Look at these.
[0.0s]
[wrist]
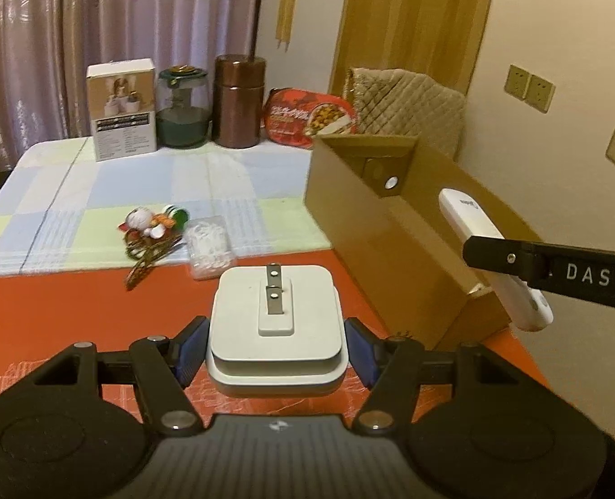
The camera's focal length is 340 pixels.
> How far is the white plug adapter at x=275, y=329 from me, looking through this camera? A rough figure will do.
13 centimetres
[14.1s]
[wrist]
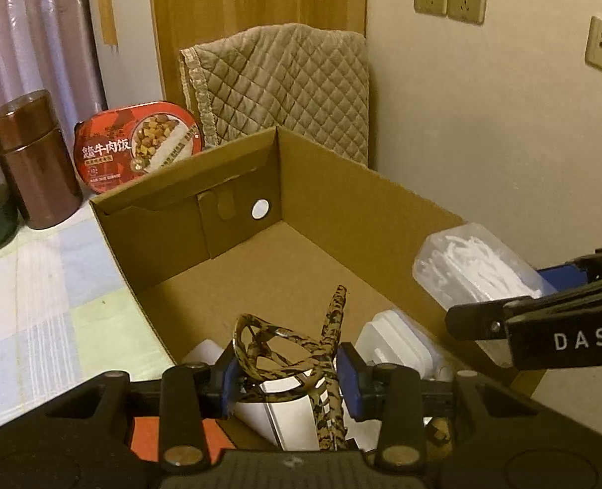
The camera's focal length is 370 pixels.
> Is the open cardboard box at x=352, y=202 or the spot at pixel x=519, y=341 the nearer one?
the spot at pixel x=519, y=341
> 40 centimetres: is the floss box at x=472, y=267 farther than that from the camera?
no
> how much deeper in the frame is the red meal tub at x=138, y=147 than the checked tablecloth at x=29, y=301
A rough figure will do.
14 centimetres
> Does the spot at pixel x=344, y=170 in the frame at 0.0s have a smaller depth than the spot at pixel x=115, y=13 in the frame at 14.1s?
yes
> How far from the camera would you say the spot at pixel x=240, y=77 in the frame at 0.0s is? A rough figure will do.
60 centimetres
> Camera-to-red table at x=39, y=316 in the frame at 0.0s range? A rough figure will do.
30 centimetres
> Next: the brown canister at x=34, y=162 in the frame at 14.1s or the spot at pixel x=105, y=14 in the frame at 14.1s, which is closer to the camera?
the brown canister at x=34, y=162 in the frame at 14.1s
